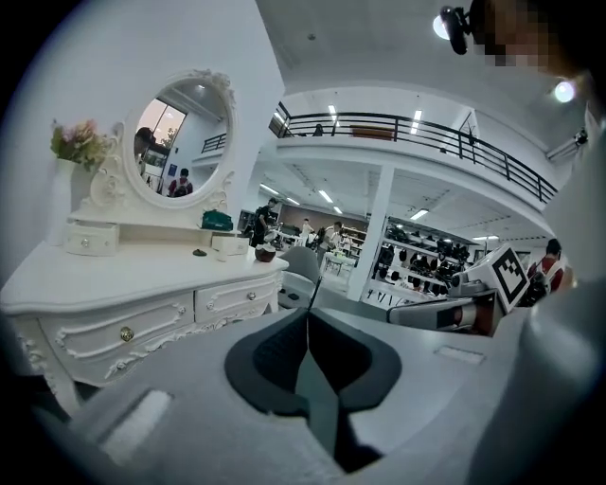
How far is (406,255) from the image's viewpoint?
250.8cm

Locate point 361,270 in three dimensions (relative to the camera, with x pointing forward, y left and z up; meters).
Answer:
(2.279, -0.932, -0.507)

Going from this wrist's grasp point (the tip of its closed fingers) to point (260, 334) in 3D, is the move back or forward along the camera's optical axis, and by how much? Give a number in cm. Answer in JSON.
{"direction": "back", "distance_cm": 4.6}

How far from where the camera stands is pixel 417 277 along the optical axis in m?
2.148

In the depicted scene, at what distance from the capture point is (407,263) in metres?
2.469

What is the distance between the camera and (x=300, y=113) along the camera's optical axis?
9.555ft

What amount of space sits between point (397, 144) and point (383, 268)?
7.278 feet

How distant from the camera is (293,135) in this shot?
303.9cm

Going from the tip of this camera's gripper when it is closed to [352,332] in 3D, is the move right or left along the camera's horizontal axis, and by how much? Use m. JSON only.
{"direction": "right", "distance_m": 0.018}

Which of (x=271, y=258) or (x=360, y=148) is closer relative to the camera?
(x=271, y=258)

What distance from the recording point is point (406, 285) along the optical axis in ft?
8.726

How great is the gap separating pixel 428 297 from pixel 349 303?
1.700 meters

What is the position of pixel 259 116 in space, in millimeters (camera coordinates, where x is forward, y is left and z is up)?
(747, 301, 822)

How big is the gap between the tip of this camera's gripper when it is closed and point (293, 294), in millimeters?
1030

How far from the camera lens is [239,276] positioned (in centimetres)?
45.8

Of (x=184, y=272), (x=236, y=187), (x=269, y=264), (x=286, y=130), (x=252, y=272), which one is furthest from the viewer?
(x=286, y=130)

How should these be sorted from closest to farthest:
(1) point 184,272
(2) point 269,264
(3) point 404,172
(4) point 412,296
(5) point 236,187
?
(1) point 184,272
(2) point 269,264
(5) point 236,187
(3) point 404,172
(4) point 412,296

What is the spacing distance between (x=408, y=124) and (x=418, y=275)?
9.624ft

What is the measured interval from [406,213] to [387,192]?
7.460 ft

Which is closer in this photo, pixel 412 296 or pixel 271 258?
pixel 271 258

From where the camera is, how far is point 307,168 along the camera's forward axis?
340.4cm

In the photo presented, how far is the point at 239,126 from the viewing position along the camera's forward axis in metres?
0.641

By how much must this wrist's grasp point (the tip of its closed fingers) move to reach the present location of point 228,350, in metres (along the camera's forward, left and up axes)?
(-0.059, 0.043, 0.004)

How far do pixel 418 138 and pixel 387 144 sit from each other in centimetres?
85.0

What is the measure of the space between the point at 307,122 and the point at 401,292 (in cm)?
435.5

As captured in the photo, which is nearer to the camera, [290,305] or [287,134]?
[290,305]

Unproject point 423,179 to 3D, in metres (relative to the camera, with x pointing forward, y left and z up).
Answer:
(1.989, -2.082, 1.072)
